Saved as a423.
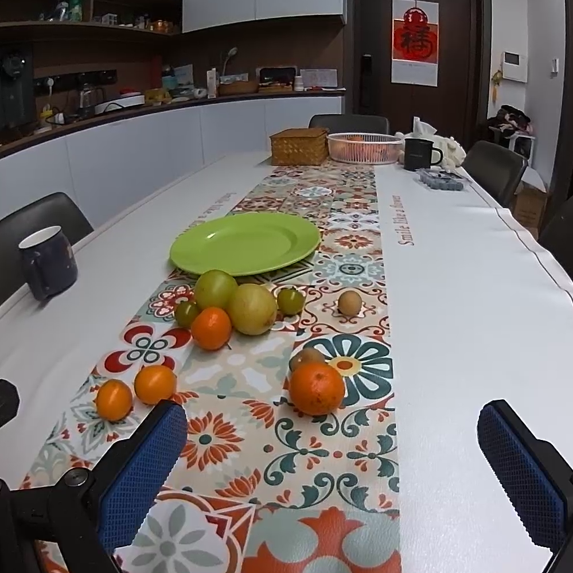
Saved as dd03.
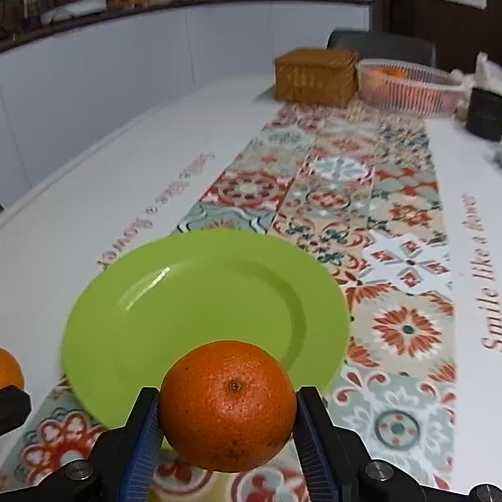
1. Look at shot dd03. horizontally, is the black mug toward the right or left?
right
